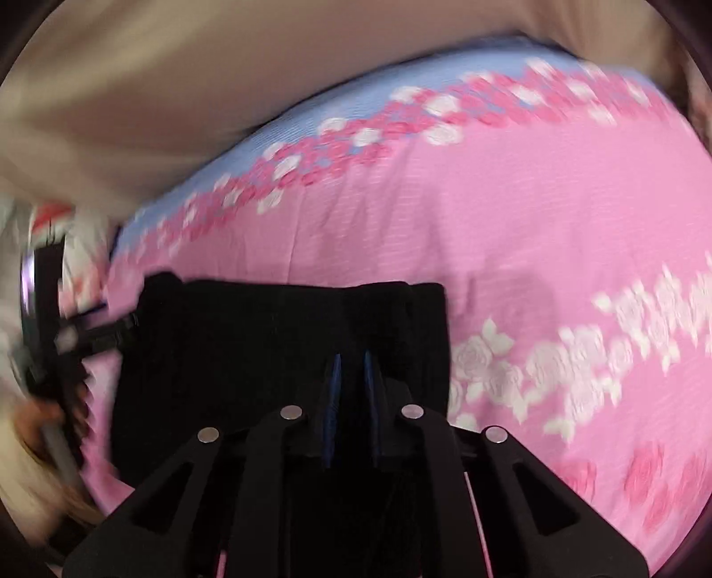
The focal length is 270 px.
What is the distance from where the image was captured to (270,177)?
0.274 meters

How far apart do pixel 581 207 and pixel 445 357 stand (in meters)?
0.131

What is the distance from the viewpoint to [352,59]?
239 millimetres

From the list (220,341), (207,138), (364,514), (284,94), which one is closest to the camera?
(364,514)

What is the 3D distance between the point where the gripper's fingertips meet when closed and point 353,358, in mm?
4

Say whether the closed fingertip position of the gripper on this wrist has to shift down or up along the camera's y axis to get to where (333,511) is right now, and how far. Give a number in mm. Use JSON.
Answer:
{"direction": "down", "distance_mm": 67}

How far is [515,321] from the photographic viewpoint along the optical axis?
0.118 metres

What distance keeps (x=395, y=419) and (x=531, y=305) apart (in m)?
0.091

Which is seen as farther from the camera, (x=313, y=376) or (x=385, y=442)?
(x=313, y=376)

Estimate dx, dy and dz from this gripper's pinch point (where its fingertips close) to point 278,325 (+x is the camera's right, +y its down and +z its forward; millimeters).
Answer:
(-46, -15, 30)

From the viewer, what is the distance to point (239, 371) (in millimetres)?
158

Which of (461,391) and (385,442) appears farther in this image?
(461,391)

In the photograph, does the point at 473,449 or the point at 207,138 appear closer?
the point at 473,449

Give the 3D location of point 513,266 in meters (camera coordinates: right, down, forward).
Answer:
(0.085, -0.013, 0.130)

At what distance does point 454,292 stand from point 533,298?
0.043 metres

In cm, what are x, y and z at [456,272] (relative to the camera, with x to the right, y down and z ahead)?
(5.5, -0.9, 14.3)

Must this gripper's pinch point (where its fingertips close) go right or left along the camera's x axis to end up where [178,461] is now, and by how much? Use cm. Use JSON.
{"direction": "left", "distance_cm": 5.1}

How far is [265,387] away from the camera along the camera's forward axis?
0.147 m

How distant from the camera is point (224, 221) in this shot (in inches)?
10.70

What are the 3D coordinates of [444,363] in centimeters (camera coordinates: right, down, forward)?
(4.2, 3.4, 12.1)

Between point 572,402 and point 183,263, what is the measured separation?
14.10 inches

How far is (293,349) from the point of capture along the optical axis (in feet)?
0.490

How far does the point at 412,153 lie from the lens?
0.202 meters

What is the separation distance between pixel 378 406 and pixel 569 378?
9.3 cm

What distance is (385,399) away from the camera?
0.088 meters

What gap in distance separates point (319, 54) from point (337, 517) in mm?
390

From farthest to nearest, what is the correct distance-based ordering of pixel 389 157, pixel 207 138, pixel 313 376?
pixel 207 138
pixel 389 157
pixel 313 376
